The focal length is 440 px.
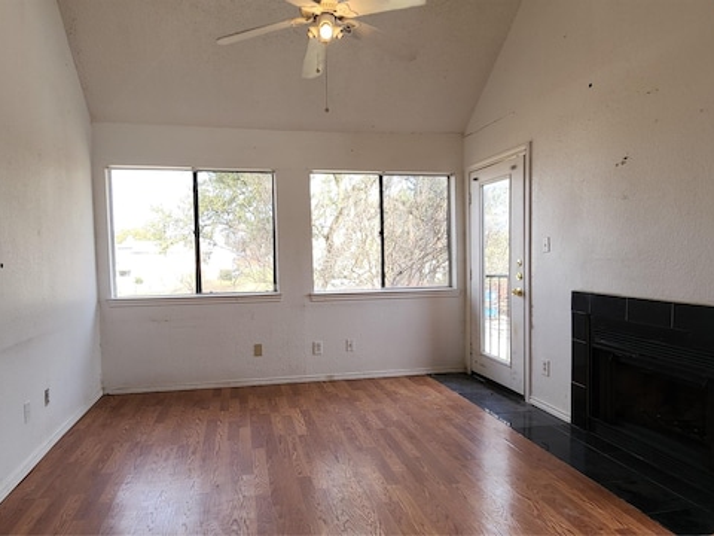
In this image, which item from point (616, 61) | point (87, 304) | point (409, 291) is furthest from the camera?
point (409, 291)

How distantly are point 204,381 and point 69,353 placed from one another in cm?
123

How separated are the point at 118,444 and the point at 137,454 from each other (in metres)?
0.26

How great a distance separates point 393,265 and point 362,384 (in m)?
1.23

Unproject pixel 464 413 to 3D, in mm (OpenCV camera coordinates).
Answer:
(824, 1122, 3465)

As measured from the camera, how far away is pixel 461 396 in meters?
3.86

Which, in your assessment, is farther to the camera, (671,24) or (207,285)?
(207,285)

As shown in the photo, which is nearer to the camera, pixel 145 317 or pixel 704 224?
pixel 704 224

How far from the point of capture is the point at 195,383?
4.02m

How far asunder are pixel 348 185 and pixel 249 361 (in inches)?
78.0

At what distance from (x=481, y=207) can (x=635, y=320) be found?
74.2 inches

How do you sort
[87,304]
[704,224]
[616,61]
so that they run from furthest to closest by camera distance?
1. [87,304]
2. [616,61]
3. [704,224]

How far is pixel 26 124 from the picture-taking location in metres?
2.55

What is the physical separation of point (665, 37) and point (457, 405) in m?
2.75

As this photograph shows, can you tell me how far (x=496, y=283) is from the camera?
4.14m

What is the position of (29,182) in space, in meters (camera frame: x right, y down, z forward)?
(-2.03, -0.53, 2.59)

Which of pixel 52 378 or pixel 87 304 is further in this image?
pixel 87 304

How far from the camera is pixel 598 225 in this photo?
2.96 meters

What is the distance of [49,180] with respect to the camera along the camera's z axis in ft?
9.47

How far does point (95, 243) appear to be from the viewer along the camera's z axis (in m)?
3.75

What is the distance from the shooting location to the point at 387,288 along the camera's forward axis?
4.53m

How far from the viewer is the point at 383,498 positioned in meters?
2.24

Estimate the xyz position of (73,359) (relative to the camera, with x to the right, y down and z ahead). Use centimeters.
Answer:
(-217, 70, 321)
